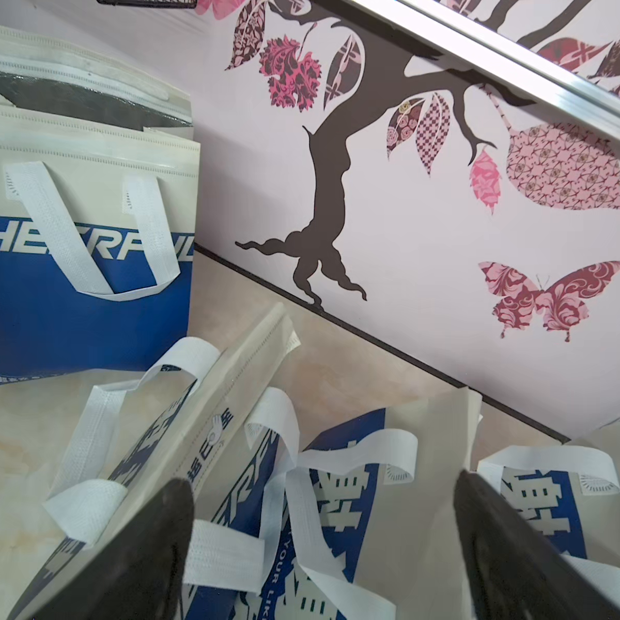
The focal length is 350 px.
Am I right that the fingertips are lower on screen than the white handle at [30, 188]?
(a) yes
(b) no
(a)

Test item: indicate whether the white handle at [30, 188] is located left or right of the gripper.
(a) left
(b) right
(a)

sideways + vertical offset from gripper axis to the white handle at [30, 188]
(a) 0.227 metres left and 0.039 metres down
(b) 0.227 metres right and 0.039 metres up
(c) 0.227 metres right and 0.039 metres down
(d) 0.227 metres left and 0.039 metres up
(d)

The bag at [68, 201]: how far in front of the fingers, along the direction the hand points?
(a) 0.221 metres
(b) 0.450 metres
(a)

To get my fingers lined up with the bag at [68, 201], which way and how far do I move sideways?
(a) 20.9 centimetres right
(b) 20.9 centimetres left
(b)

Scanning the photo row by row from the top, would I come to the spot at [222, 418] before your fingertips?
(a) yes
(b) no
(a)

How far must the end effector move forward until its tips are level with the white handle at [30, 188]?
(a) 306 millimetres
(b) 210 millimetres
(b)

